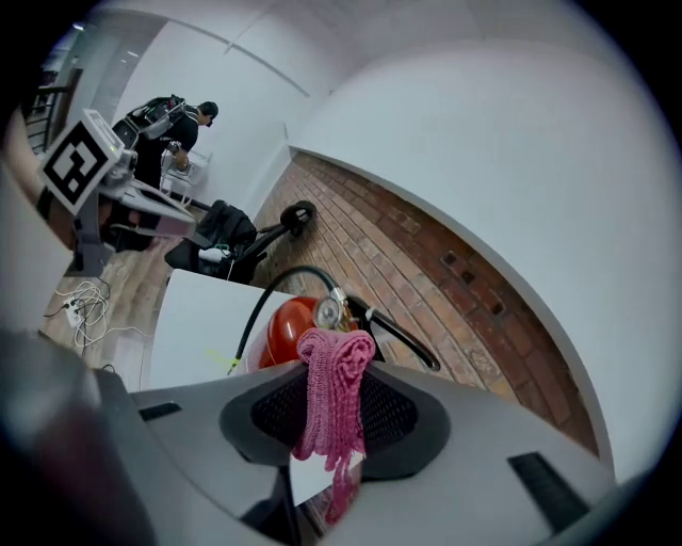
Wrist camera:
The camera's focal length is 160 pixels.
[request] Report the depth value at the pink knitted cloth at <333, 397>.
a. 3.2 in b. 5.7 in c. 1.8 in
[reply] a. 3.2 in
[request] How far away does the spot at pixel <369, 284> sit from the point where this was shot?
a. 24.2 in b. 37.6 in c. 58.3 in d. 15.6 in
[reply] a. 24.2 in
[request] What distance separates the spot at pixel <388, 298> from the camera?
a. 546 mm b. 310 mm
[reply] a. 546 mm
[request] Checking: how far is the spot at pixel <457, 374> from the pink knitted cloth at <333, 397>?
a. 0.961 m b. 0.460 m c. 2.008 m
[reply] b. 0.460 m
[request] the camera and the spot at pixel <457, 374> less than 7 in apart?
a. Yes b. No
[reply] b. No
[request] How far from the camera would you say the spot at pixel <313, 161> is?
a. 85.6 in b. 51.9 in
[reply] b. 51.9 in
